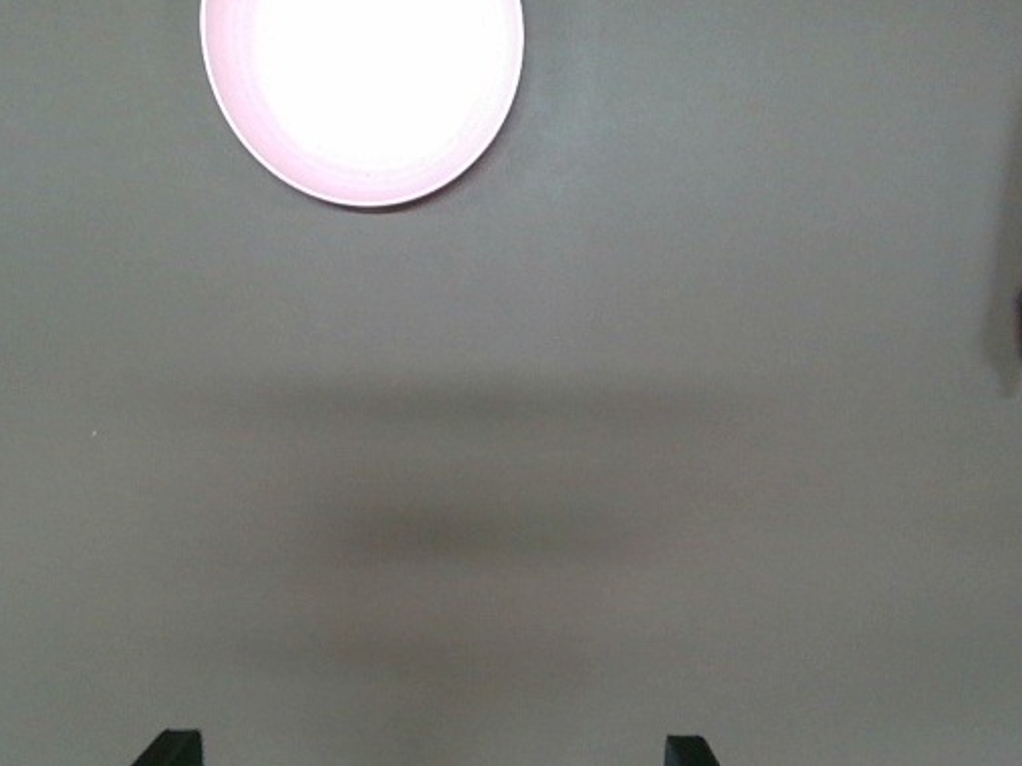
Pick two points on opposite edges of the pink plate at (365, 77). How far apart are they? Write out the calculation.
True size ≈ 18.8 cm
Edges: (212, 84), (517, 84)
Size in the image = 517 - 212 = 305 px
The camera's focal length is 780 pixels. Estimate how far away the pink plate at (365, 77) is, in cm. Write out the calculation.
Depth = focal length × true size / size in the image = 780 × 18.8 / 305 = 48.1 cm
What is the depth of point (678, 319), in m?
0.544
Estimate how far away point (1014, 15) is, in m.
0.488
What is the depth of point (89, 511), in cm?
58.7
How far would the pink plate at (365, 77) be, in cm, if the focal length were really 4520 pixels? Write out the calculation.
Depth = focal length × true size / size in the image = 4520 × 18.8 / 305 = 278.6 cm
